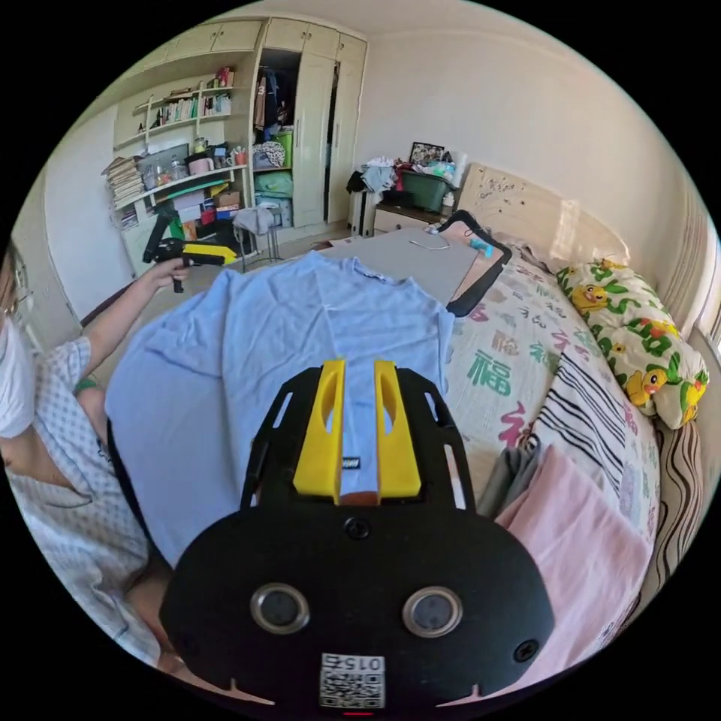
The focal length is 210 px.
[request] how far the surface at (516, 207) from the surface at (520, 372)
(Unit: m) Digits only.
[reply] 1.92
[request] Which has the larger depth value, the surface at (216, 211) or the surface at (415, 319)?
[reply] surface at (216, 211)
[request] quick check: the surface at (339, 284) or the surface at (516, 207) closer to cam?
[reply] surface at (339, 284)
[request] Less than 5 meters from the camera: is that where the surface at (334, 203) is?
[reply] Yep
